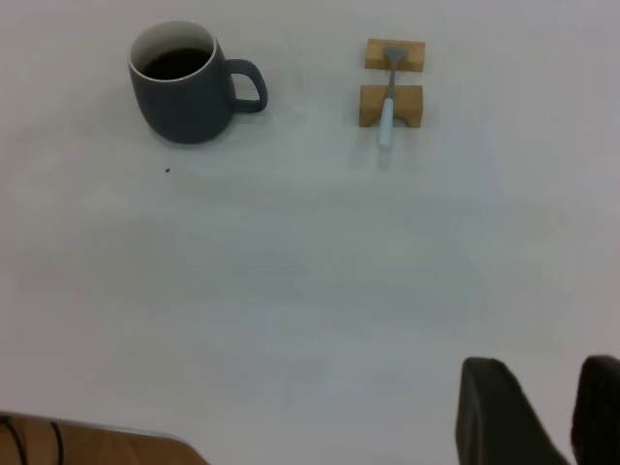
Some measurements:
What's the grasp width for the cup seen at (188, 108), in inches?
3.6 in
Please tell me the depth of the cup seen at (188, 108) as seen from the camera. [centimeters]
53.9 cm
